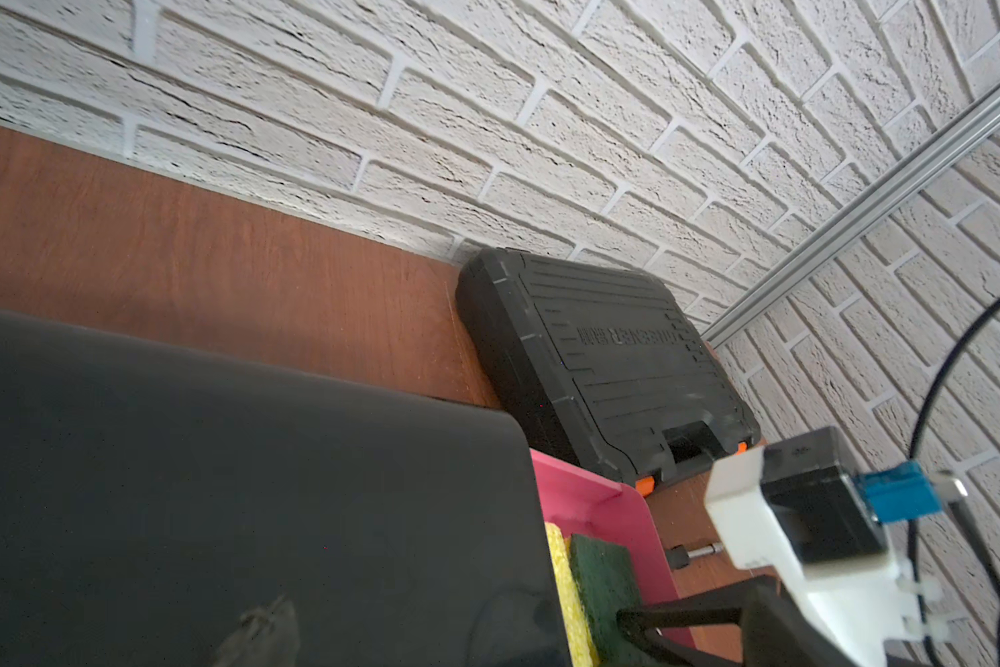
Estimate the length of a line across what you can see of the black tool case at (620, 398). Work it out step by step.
Physical size ≈ 28.0 cm
Opposite edges: (516, 250), (680, 482)
Apparent size = √((680 − 516)² + (482 − 250)²) = 284 px
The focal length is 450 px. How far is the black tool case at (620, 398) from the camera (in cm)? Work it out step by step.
Distance from the camera = focal length × physical size ÷ apparent size = 450 × 28.0 ÷ 284 = 44.4 cm
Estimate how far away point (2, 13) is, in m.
0.312
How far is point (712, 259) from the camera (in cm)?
74.1
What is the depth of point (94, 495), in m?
0.108
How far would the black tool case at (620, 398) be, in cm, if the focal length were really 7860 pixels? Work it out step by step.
Distance from the camera = focal length × physical size ÷ apparent size = 7860 × 28.0 ÷ 284 = 774.9 cm
